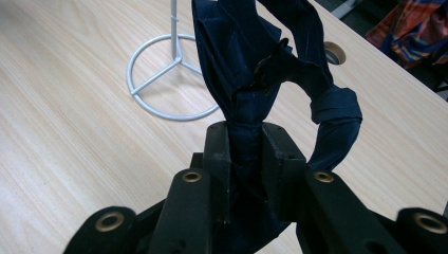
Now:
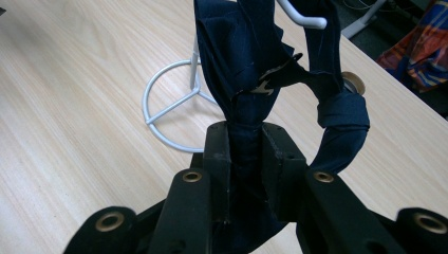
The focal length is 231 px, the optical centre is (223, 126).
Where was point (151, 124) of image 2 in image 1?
[136, 95]
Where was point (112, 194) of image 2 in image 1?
[100, 161]
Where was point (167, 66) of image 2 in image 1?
[149, 40]
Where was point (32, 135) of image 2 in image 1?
[17, 109]
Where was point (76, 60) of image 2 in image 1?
[58, 37]
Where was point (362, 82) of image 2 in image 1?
[343, 51]
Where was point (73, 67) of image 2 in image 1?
[55, 43]
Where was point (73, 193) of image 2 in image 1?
[61, 161]
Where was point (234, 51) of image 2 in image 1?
moved
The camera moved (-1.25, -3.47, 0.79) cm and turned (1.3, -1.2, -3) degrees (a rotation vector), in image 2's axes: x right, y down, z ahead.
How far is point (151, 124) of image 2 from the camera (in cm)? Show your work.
Match in image 1: (136, 95)
Lens distortion: small
With the camera's turn undone = (136, 95) rotated by (-1.3, 1.2, 3) degrees = (143, 96)
Disparity in y = 96 - 124 = -28 px
Pixels from centre = 96 - 126 = -30 px
Depth = (focal length · move down - pixels from centre · move ahead) / disparity = (231 · (-3.47) - (-30) · 0.79) / (-28) = (-801.57 - (-23.7)) / (-28) = -777.87 / (-28) = 27.8 cm
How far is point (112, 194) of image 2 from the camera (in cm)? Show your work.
Match in image 1: (100, 161)
Lens distortion: small
With the camera's turn undone = (100, 161) rotated by (-1.3, 1.2, 3) degrees = (104, 160)
Disparity in y = 160 - 194 = -34 px
Pixels from centre = 160 - 126 = 34 px
Depth = (focal length · move down - pixels from centre · move ahead) / disparity = (231 · (-3.47) - 34 · 0.79) / (-34) = (-801.57 - 26.86) / (-34) = -828.43 / (-34) = 24.4 cm
